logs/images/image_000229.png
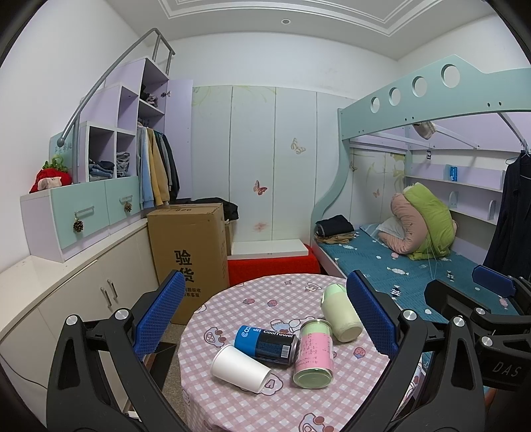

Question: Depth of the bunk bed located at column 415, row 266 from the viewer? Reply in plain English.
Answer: The distance from the camera to the bunk bed located at column 415, row 266 is 1.15 meters.

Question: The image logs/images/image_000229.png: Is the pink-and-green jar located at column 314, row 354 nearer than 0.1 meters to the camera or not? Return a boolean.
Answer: False

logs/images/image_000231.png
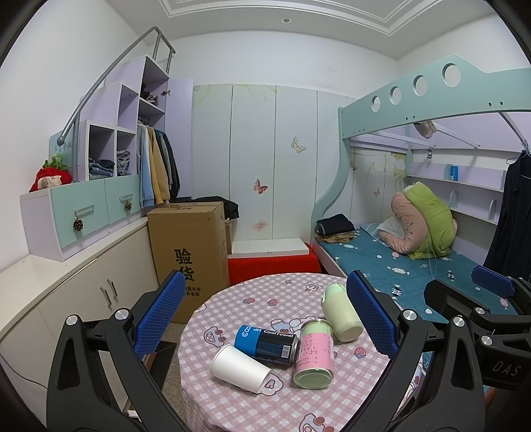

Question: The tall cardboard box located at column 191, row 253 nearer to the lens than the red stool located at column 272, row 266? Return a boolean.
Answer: True

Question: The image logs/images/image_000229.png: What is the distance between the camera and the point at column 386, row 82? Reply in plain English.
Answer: From the lens, the point at column 386, row 82 is about 1.71 meters away.

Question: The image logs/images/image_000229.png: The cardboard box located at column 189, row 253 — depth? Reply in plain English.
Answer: The range from the camera to the cardboard box located at column 189, row 253 is 1.14 meters.

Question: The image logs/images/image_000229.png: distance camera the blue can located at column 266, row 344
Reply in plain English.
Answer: In camera coordinates, the blue can located at column 266, row 344 has a depth of 0.31 meters.

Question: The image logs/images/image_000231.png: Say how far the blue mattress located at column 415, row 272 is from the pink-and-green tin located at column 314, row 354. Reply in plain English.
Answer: The 3D distance between the blue mattress located at column 415, row 272 and the pink-and-green tin located at column 314, row 354 comes to 1.22 meters.

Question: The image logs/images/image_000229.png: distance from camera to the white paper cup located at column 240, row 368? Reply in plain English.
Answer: The z-distance from the camera to the white paper cup located at column 240, row 368 is 0.26 meters.

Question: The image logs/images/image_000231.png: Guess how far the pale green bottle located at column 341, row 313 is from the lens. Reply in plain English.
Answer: The picture puts the pale green bottle located at column 341, row 313 at a depth of 0.37 meters.

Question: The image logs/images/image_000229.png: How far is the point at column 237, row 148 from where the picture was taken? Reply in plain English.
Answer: Looking through the camera, the point at column 237, row 148 is about 1.73 meters away.

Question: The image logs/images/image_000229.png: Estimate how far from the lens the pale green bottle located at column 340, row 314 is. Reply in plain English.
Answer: The picture puts the pale green bottle located at column 340, row 314 at a depth of 0.37 meters.

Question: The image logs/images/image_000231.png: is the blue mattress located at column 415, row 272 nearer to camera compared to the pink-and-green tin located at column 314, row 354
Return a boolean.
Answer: False

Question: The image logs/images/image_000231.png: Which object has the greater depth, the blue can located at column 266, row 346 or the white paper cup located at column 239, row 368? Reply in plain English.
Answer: Between the white paper cup located at column 239, row 368 and the blue can located at column 266, row 346, the one that lies farther from the camera is the blue can.

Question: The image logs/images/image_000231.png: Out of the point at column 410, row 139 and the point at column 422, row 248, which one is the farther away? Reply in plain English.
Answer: Of the point at column 410, row 139 and the point at column 422, row 248, the one farther from the camera is the point at column 410, row 139.

